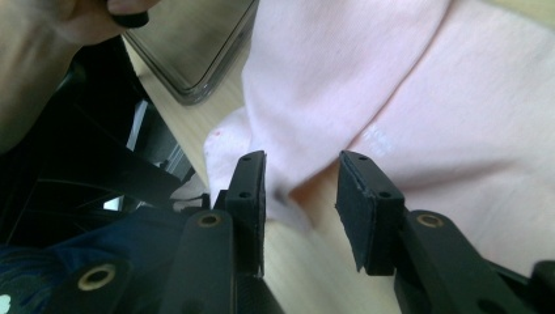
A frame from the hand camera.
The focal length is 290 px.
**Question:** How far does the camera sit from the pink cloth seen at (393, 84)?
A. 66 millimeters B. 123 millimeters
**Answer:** B

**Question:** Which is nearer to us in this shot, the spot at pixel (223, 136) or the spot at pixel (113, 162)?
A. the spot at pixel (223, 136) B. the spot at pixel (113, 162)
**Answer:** A

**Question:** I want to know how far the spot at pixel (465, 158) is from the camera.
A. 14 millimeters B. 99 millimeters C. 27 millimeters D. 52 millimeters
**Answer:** B

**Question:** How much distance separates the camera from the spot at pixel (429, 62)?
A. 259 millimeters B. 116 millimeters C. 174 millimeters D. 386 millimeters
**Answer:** B

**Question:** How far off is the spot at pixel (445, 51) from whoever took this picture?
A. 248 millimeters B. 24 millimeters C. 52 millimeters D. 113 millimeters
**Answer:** D

